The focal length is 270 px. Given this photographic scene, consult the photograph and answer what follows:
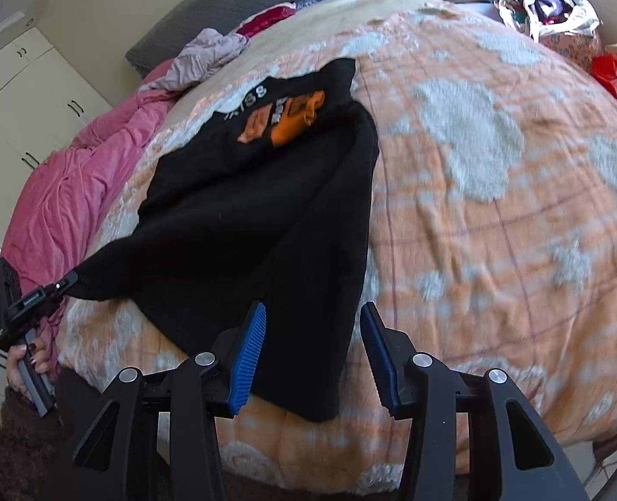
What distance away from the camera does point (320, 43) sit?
49.3 centimetres

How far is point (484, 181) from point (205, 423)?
0.665 feet

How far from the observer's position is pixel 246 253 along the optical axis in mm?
211

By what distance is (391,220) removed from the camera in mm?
173

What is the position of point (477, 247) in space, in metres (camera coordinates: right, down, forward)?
(0.103, -0.001, 0.139)

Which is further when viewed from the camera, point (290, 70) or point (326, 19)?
point (326, 19)

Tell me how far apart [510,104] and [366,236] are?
0.649 ft

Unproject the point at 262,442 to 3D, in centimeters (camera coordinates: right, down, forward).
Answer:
(-3.2, 13.2, 14.6)

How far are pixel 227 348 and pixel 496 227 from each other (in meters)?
0.16

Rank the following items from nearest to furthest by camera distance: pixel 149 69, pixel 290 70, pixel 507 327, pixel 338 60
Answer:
pixel 507 327 → pixel 338 60 → pixel 290 70 → pixel 149 69

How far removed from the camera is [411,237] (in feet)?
0.53

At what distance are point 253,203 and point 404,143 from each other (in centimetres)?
13.6

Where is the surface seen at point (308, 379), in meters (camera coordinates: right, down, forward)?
(0.000, 0.078, 0.146)

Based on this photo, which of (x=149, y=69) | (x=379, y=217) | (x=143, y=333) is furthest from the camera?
(x=149, y=69)

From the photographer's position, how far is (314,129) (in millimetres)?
258

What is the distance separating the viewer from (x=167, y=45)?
1445 mm

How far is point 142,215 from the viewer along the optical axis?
37.1 centimetres

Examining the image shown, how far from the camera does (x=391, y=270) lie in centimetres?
15.9

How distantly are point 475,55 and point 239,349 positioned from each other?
1.316 feet

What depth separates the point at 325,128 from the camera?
25.3 centimetres

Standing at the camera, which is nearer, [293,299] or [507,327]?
[507,327]

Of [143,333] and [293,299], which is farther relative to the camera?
[143,333]

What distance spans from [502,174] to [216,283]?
245mm
